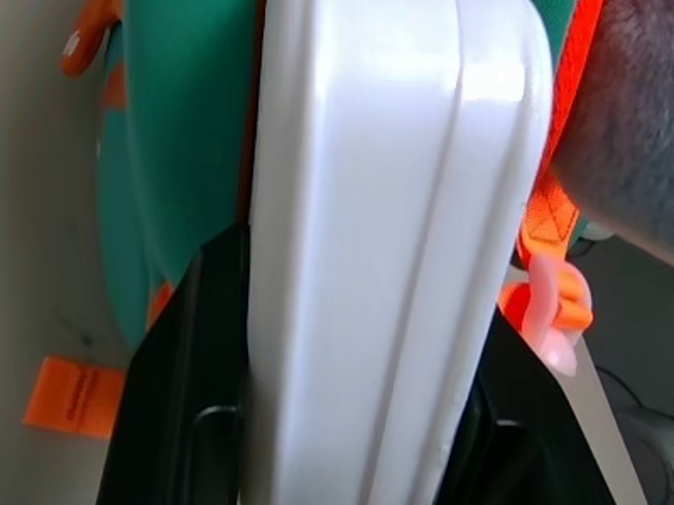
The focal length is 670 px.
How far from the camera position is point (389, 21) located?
0.071 metres

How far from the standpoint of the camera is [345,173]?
72mm

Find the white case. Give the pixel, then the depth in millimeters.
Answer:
(391,218), 75 millimeters

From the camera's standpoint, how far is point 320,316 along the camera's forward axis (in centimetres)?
8.0

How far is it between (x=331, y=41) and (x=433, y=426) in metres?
0.051

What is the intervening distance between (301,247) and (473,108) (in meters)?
0.024

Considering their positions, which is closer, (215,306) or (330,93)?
(330,93)

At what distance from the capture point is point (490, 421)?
90 mm

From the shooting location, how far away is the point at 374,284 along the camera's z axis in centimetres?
7.9

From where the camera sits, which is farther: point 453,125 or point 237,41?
point 237,41

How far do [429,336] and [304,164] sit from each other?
0.090ft

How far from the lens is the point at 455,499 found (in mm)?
97

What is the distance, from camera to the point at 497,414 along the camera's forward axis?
3.56 inches

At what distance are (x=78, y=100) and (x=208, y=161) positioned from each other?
21.4cm

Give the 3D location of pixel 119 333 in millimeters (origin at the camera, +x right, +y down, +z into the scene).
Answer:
(-83, 31, 250)

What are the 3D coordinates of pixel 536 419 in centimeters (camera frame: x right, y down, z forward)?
(2.6, 2.2, 9.1)

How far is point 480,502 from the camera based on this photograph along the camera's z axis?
0.096m
